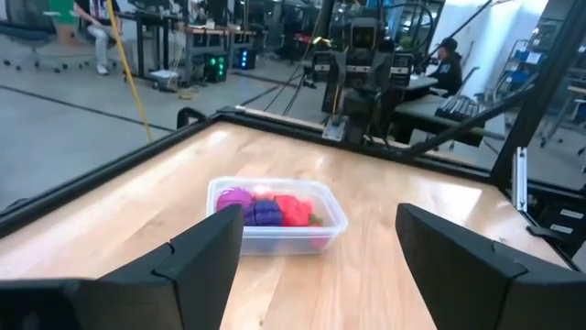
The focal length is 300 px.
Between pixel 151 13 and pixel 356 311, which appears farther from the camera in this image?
pixel 151 13

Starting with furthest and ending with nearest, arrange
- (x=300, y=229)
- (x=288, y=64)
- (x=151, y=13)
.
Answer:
(x=288, y=64) > (x=151, y=13) > (x=300, y=229)

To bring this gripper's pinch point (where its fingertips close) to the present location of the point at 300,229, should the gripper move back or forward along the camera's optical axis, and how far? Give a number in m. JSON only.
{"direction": "forward", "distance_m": 0.244}

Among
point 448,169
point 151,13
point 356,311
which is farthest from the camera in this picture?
point 151,13

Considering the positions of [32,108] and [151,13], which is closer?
[32,108]

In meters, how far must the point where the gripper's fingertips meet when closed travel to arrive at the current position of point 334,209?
0.293

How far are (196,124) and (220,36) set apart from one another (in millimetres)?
3886

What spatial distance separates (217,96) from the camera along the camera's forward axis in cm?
383.1

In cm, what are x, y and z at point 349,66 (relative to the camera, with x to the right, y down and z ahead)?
(10.1, -18.9, 55.2)

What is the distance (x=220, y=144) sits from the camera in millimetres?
663

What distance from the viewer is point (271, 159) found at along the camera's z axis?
630mm

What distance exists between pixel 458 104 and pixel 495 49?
336.6cm

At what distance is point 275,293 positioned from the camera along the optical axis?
0.322 metres

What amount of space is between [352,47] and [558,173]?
3890 millimetres

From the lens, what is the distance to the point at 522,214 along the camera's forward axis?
0.589 metres

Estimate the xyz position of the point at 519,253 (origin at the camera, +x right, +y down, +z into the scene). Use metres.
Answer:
(0.051, 0.020, 0.067)

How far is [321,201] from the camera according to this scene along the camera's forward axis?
0.437 metres

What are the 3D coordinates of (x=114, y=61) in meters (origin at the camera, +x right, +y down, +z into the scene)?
(-2.488, -1.460, 4.049)

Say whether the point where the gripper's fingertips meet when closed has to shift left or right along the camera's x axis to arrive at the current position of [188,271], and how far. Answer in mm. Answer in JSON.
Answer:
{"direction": "left", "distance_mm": 33}

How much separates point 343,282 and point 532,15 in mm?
4490

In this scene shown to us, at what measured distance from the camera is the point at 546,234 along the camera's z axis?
0.522 metres

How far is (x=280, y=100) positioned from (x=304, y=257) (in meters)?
3.584

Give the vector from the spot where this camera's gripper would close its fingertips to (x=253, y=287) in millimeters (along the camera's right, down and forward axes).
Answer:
(-56, 112, 215)

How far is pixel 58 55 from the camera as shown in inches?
158.33

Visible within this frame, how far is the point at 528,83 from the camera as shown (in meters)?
0.613

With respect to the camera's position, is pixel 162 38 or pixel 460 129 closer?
pixel 460 129

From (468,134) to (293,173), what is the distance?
0.698m
